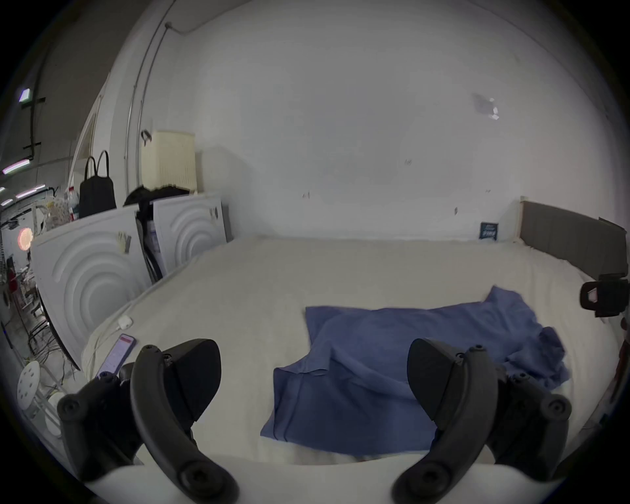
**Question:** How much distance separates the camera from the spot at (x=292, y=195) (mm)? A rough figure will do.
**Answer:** Roughly 1195 millimetres

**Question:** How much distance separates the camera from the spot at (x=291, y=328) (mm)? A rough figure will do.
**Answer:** Roughly 373 millimetres

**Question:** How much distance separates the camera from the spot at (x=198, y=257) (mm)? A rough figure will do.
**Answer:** Roughly 817 millimetres

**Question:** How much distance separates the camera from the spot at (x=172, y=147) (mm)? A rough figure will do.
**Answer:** Roughly 892 millimetres

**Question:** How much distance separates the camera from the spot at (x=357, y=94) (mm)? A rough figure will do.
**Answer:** Roughly 876 millimetres

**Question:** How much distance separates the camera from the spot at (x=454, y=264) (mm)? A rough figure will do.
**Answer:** Roughly 597 millimetres

